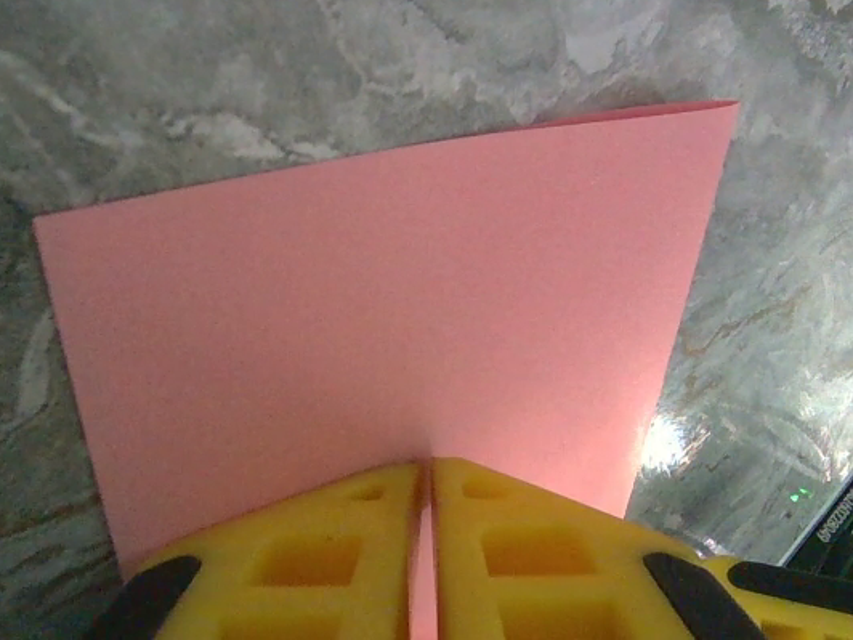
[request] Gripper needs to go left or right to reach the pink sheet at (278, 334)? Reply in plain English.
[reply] Left.
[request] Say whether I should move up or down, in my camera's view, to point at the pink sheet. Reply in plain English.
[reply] Move the hand up.
